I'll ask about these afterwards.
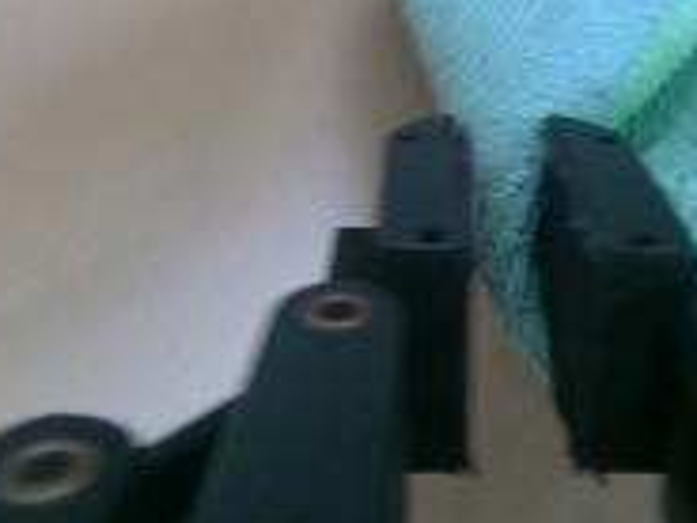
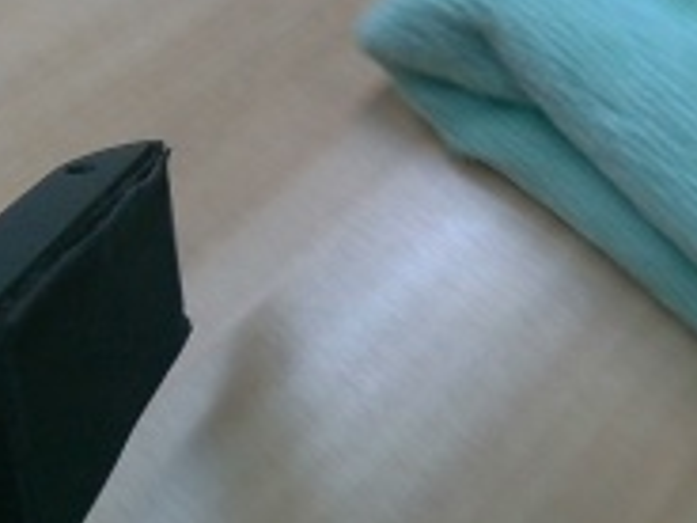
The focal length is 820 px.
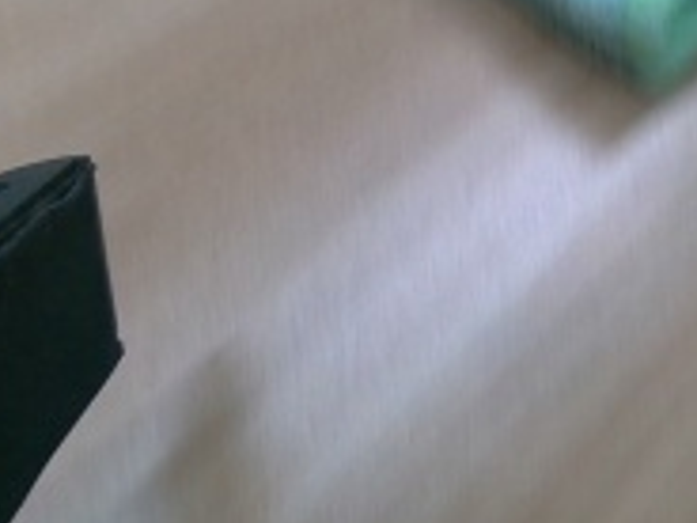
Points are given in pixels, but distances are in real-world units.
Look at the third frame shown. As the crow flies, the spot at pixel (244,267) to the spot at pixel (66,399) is 5.0 centimetres.
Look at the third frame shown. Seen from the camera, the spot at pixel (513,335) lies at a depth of 12.4 centimetres.
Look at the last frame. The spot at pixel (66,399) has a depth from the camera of 8.5 centimetres.
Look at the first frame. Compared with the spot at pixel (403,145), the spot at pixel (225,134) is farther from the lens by 6.0 centimetres.
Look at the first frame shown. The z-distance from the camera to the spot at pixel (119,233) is 16.0 centimetres.
